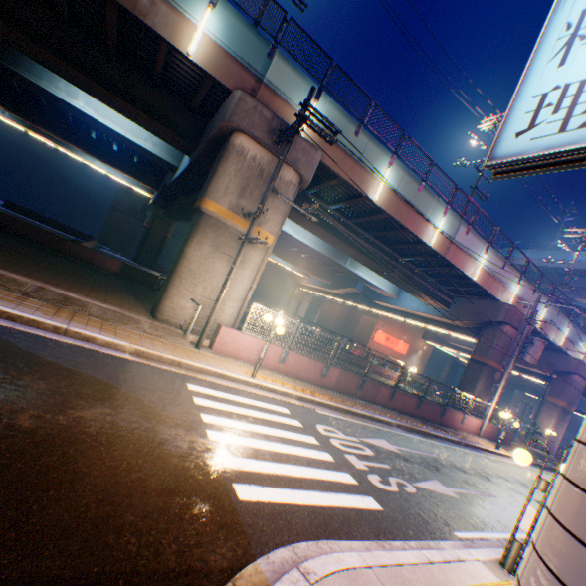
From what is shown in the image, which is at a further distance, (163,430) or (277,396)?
(277,396)

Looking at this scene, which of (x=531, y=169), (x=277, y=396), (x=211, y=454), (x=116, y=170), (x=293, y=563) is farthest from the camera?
(x=116, y=170)

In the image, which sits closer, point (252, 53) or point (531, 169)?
point (531, 169)

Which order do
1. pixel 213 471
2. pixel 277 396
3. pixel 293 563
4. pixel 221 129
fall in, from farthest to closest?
pixel 221 129
pixel 277 396
pixel 213 471
pixel 293 563

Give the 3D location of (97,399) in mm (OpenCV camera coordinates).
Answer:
(-3369, 1845, 5351)

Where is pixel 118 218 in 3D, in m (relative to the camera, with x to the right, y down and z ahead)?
(-25.67, -10.93, 46.63)

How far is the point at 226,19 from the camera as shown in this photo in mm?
11961

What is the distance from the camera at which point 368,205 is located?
17984mm

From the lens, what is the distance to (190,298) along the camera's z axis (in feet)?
40.2

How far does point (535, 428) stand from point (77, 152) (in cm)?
5040

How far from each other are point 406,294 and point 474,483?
21.2 meters

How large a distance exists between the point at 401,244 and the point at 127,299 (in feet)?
53.0

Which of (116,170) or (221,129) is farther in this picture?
(116,170)

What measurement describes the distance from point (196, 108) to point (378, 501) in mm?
16116

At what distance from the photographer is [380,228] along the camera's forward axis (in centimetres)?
2010

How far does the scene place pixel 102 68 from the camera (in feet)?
43.3

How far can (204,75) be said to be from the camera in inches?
501

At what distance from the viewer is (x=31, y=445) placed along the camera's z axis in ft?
12.1

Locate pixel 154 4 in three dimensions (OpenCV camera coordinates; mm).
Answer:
(-4637, -9637, 10872)

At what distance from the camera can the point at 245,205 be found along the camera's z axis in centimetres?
1264

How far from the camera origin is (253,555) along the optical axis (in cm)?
355

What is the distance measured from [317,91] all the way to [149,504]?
1557 cm

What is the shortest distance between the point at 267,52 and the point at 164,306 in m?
10.7
